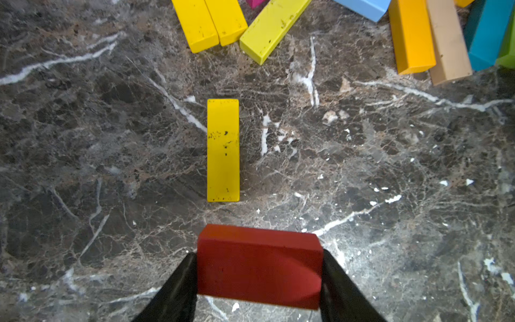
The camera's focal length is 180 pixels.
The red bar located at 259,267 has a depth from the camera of three inches.
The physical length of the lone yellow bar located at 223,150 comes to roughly four inches.
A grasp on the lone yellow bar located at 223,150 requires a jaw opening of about one inch.
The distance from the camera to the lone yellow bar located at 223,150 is seven inches.
